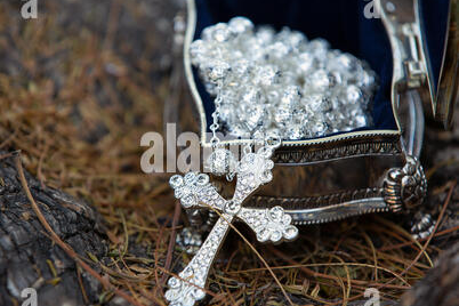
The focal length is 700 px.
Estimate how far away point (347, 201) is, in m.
0.233
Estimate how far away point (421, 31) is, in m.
0.246
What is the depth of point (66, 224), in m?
0.222
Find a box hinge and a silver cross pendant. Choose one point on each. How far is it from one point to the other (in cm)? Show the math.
Box hinge: at (413, 56), depth: about 24.4 cm
Silver cross pendant: at (228, 211), depth: about 22.4 cm
Gap across the image: about 8.4 cm
Depth gap = 24.4 - 22.4 = 2.0 cm
Distance = sqrt(gap across the image^2 + depth gap^2) = sqrt(8.4^2 + 2.0^2) = 8.6 cm
